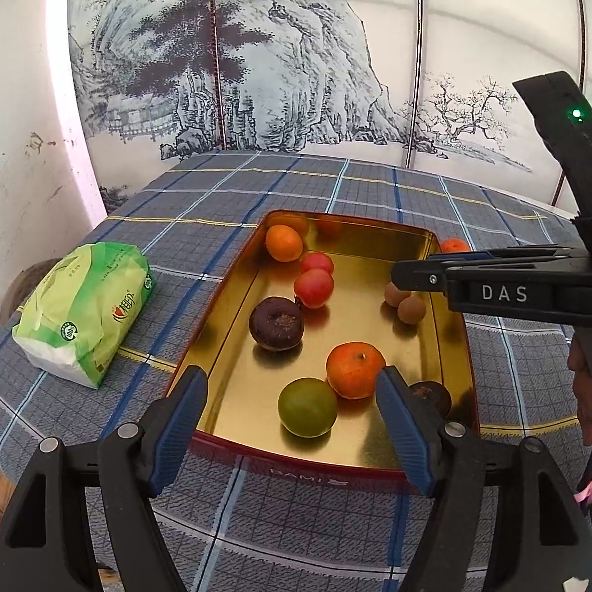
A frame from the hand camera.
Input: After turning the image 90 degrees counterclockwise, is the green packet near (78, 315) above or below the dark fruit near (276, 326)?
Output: Below.
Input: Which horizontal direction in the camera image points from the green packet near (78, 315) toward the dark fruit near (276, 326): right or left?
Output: Right.
